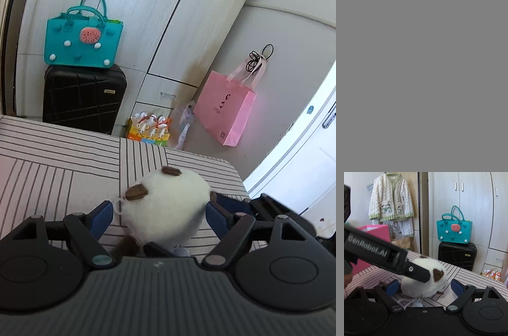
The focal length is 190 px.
If I'm looking through this camera, how far away is the suitcase located at 84,98 (inches)?
27.7 inches

How far off is the striped table located at 52,165 from whoever took this picture (inches)?
7.6 inches

Estimate depth: the bag located at 227,108. Use inches.
30.8 inches

Of the plush located at 167,204 and the tote located at 82,43, which has the smaller depth?
the plush

